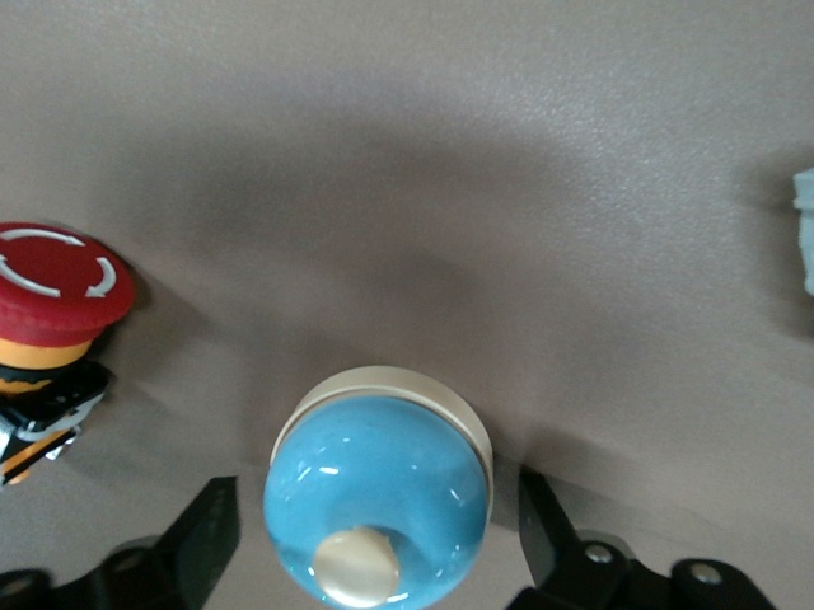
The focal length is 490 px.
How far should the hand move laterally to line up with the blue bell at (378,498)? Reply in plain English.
I need to move sideways to line up with the blue bell at (378,498), and the move is 0.3 cm right.
